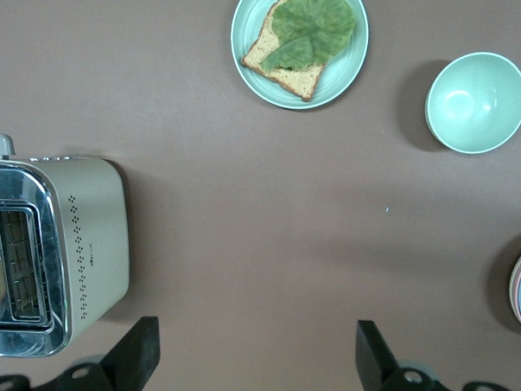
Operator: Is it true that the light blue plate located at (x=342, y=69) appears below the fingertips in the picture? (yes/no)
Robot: No.
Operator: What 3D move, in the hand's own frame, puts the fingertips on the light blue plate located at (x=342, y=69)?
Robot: It's 10.5cm to the right, 24.5cm up and 36.1cm forward in the gripper's frame.
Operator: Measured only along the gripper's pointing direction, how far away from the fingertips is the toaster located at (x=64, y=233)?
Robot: 24.0cm from the fingertips.
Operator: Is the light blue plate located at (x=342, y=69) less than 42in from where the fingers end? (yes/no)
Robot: yes
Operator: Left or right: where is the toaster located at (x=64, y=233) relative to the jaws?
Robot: I'm going with left.
